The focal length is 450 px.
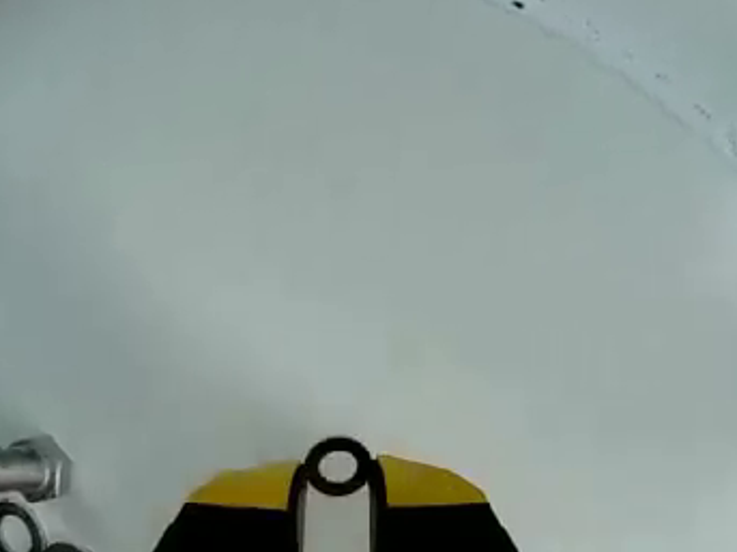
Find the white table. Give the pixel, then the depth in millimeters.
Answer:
[304,177], 214 millimeters

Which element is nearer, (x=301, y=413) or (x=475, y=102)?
(x=301, y=413)

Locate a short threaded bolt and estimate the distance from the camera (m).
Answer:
[5, 467], 0.127 m

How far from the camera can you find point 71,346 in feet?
0.56

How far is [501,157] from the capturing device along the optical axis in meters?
0.23

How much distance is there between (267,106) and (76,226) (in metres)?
0.12

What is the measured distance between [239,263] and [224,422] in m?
0.07

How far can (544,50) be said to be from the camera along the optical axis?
274 millimetres

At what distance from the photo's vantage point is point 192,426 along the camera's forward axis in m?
0.17

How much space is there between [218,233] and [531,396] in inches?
6.28

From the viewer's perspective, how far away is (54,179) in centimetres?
19.9

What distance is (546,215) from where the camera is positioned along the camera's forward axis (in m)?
0.22

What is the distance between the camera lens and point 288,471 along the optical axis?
0.328ft

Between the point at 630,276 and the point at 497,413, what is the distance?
0.11 metres

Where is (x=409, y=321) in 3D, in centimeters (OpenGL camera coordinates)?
(1.8, -1.9, -19.4)

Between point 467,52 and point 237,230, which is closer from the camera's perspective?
point 237,230

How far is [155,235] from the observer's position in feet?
0.64

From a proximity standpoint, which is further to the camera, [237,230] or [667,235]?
[667,235]

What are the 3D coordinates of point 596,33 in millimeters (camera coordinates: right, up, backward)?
(189, 191, -295)
